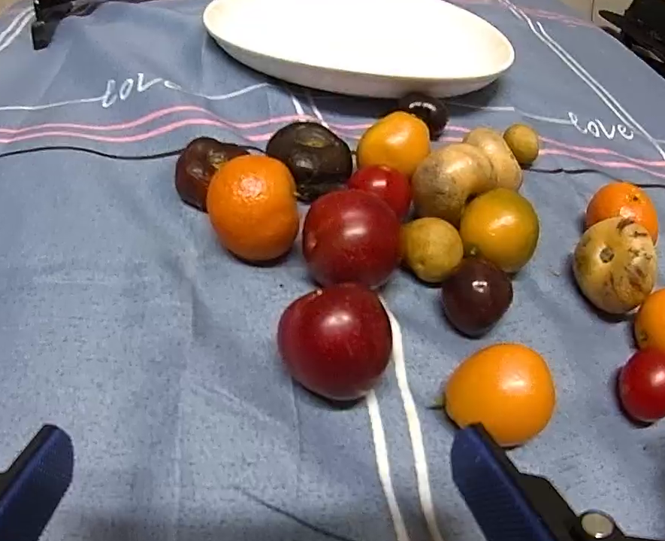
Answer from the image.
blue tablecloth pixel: x=36, y=306
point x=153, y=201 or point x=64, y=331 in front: Point x=64, y=331.
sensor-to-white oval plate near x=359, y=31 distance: 39 centimetres.
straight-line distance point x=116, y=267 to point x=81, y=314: 3 centimetres.
